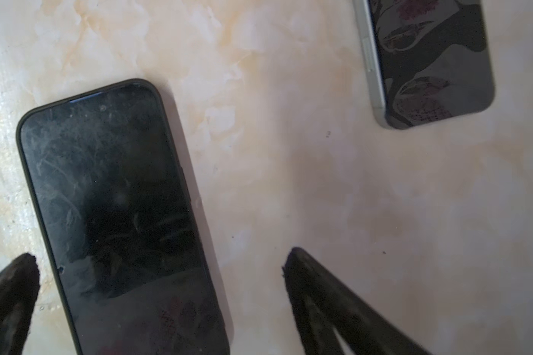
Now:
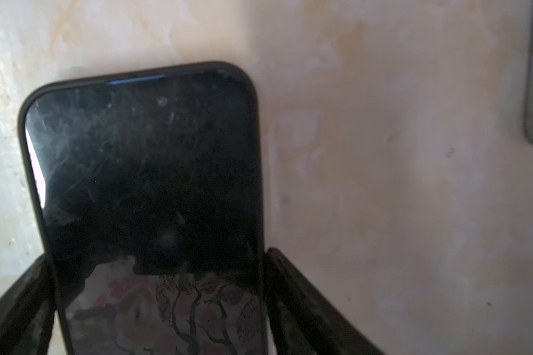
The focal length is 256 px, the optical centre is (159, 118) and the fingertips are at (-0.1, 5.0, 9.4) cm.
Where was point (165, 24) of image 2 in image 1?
[133, 54]
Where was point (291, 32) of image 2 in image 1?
[211, 58]
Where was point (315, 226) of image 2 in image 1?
[241, 188]
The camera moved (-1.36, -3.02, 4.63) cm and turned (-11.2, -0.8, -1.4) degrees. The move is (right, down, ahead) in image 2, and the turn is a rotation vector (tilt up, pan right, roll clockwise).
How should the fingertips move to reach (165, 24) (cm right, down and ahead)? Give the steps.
Match in image 1: (133, 54)
Lens distortion: small
Corrected for the turn = (133, 54) rotated by (11.2, 0.8, 1.4) degrees = (137, -3)
Shift in x = 137 - 165 = -28 px
Pixels from centre = 137 - 159 = -22 px
Depth = (focal length · move right - pixels from centre · move ahead) / shift = (256 · (-1.36) - (-22) · 4.63) / (-28) = (-348.16 - (-101.86)) / (-28) = -246.3 / (-28) = 8.8 cm
Right of the camera ≈ 0.2 cm
Down from the camera ≈ -3.0 cm
Offset = (right, down, depth) - fingertips = (0.2, -3.0, 8.8) - (-0.1, 5.0, 9.4) = (0.3, -8.0, -0.6) cm
Between the fingers? no
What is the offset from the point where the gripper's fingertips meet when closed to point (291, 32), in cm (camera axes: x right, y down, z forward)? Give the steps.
Match in image 1: (211, 58)
Lens distortion: small
Corrected for the turn = (211, 58) rotated by (11.2, 0.8, 1.4) degrees = (221, 3)
Shift in x = 221 - 291 = -70 px
Pixels from centre = 221 - 159 = 62 px
Depth = (focal length · move right - pixels from centre · move ahead) / shift = (256 · (-1.36) - 62 · 4.63) / (-70) = (-348.16 - 287.06) / (-70) = -635.22 / (-70) = 9.1 cm
Right of the camera = (x - centre x) · depth / focal length = (291 - 159) · 9.1 / 256 = 4.7 cm
Down from the camera = (y - centre y) · depth / focal length = (32 - 118) · 9.1 / 256 = -3.1 cm
Offset = (right, down, depth) - fingertips = (4.7, -3.1, 9.1) - (-0.1, 5.0, 9.4) = (4.8, -8.1, -0.3) cm
Between the fingers? no
